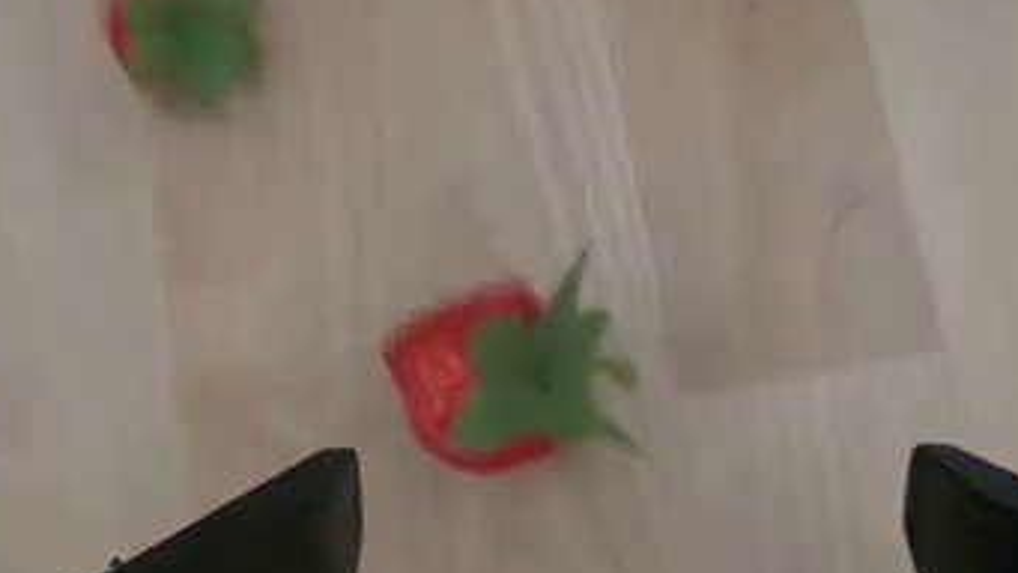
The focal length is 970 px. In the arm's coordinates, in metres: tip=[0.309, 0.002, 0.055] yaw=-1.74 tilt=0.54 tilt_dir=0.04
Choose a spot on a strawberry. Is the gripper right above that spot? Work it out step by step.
Strawberry: at (500, 380)
Spot straight below the gripper: (642, 483)
Error right in the image ≈ -0.022 m
Error up in the image ≈ 0.017 m
Image right, in the arm's axes = (cos(yaw), sin(yaw)) = (cos(-1.74), sin(-1.74)) = (-0.168, -0.986)
Image up, in the arm's axes = (-sin(yaw), cos(yaw)) = (0.986, -0.168)
Move = error right × image right + error up × image up = -0.022 × (-0.168, -0.986) + 0.017 × (0.986, -0.168) = (0.020, 0.019) m
Target = tip + move = (0.309, 0.002) + (0.020, 0.019) = (0.329, 0.021) m
Length of the move = √(0.020² + 0.019²) = 0.028 m
Lined up (within 0.02 m)? 0.028 ≥ 0.02, so no
